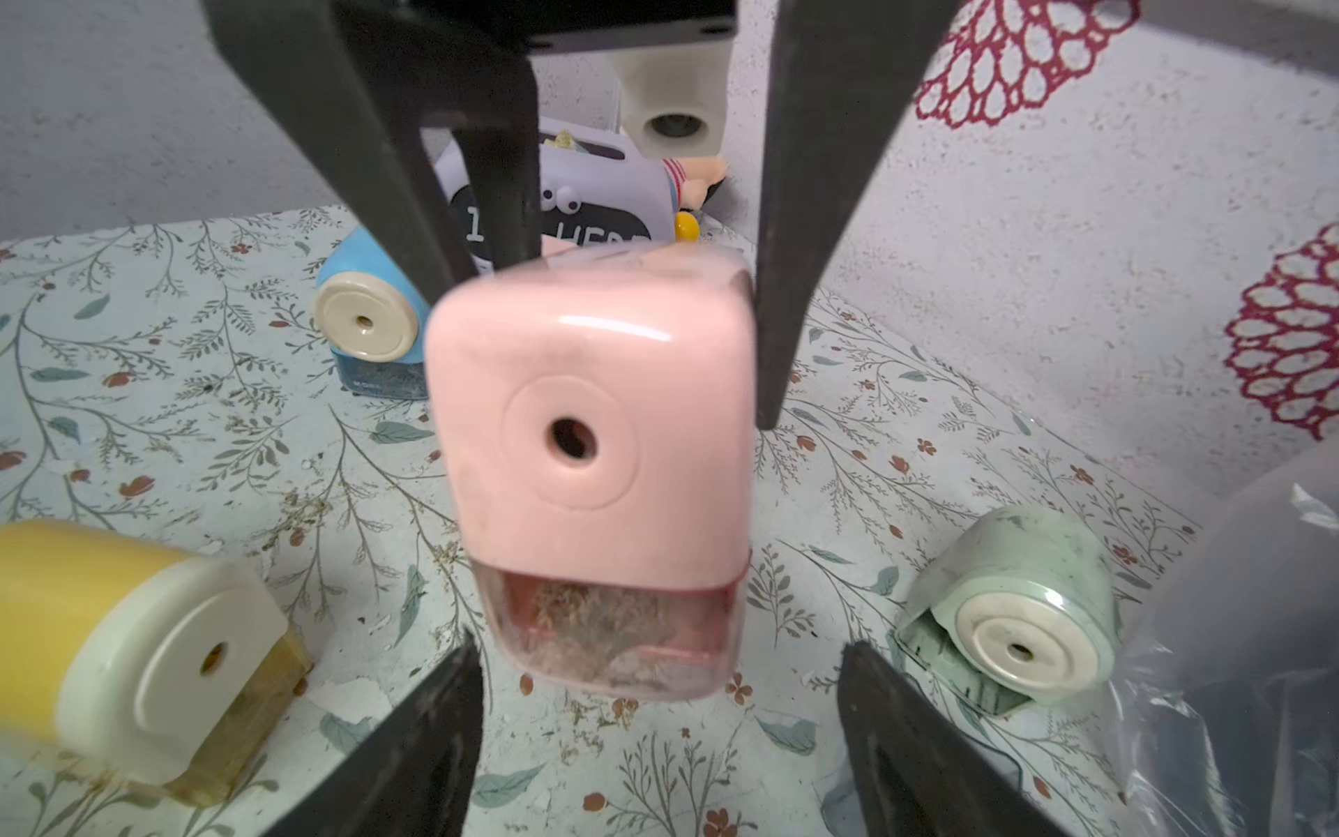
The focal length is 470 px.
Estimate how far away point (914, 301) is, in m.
0.528
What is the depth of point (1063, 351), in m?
0.452
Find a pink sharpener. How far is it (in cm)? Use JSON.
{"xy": [593, 353], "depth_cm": 6.9}
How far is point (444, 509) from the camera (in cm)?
25.2
